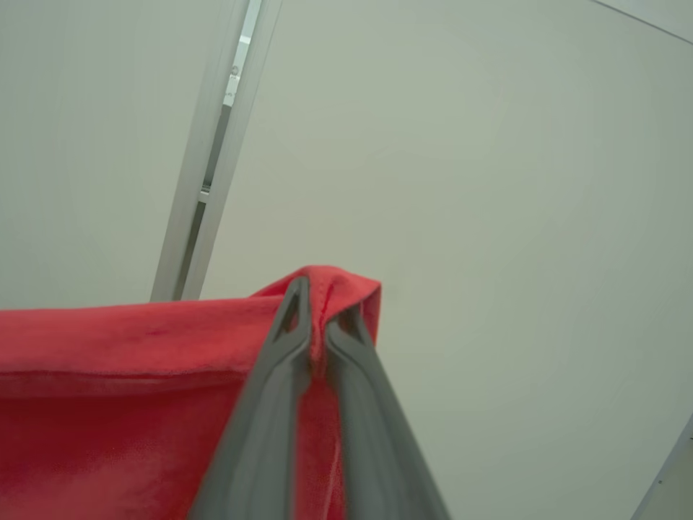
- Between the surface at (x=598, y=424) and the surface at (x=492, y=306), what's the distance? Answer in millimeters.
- Roughly 313 mm
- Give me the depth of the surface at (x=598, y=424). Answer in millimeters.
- Roughly 701 mm
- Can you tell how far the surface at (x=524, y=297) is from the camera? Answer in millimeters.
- Roughly 656 mm
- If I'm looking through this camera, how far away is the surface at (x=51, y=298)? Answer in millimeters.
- Roughly 587 mm
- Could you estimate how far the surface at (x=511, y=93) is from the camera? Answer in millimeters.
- Roughly 603 mm
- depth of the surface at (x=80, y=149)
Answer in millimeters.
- Roughly 556 mm
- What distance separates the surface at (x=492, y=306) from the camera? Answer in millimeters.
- Roughly 655 mm
